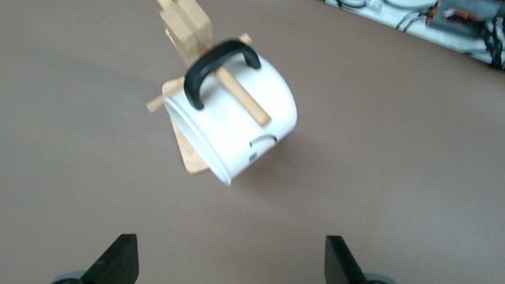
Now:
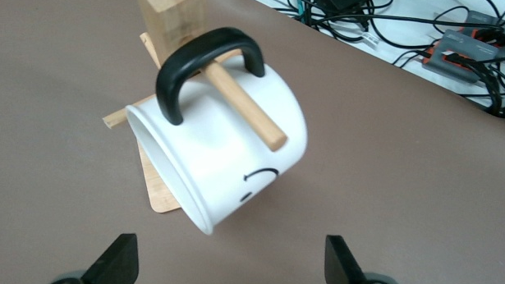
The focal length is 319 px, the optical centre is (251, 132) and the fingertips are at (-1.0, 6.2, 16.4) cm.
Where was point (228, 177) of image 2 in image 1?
[238, 143]
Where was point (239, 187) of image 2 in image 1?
[247, 150]
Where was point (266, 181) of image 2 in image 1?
[267, 144]
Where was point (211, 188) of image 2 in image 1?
[227, 152]
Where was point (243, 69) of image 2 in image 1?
[244, 63]
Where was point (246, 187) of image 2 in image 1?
[252, 149]
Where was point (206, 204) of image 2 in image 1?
[224, 164]
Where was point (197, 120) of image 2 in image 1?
[214, 105]
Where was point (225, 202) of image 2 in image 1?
[238, 161]
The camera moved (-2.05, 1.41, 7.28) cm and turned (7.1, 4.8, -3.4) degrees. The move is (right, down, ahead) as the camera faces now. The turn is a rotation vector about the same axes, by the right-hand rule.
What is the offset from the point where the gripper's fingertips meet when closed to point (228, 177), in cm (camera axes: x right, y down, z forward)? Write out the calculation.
In image 1: (238, 143)
Lens distortion: small
With the camera's turn undone = (238, 143) rotated by (-7.1, -4.8, 3.4) degrees = (209, 182)
Disparity in x = 209 − 228 = -19 px
Pixels from centre = 209 − 251 = -42 px
Depth = (focal length × move right − pixels from centre × move ahead) / disparity = (319 × (-2.05) − (-42) × 7.28) / (-19) = (-653.95 − (-305.76)) / (-19) = -348.19 / (-19) = 18.3 cm
Right of the camera = (x − centre x) × depth / focal length = (228 − 251) × 18.3 / 319 = -1.3 cm
Down from the camera = (y − centre y) × depth / focal length = (177 − 132) × 18.3 / 319 = 2.6 cm
From the fingertips = (right, down, depth) − fingertips = (-1.3, 2.6, 18.3) − (-1.0, 6.2, 16.4) = (-0.3, -3.6, 1.9) cm
Would the fingertips close on that exact spot? no
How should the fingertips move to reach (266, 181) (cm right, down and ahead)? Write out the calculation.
In image 1: (267, 144)
Lens distortion: small
With the camera's turn undone = (267, 144) rotated by (-7.1, -4.8, 3.4) degrees = (238, 184)
Disparity in x = 238 − 266 = -28 px
Pixels from centre = 238 − 251 = -13 px
Depth = (focal length × move right − pixels from centre × move ahead) / disparity = (319 × (-2.05) − (-13) × 7.28) / (-28) = (-653.95 − (-94.64)) / (-28) = -559.31 / (-28) = 20.0 cm
Right of the camera = (x − centre x) × depth / focal length = (266 − 251) × 20.0 / 319 = 0.9 cm
Down from the camera = (y − centre y) × depth / focal length = (181 − 132) × 20.0 / 319 = 3.1 cm
From the fingertips = (right, down, depth) − fingertips = (0.9, 3.1, 20.0) − (-1.0, 6.2, 16.4) = (1.9, -3.1, 3.6) cm
Would the fingertips close on that exact spot? no
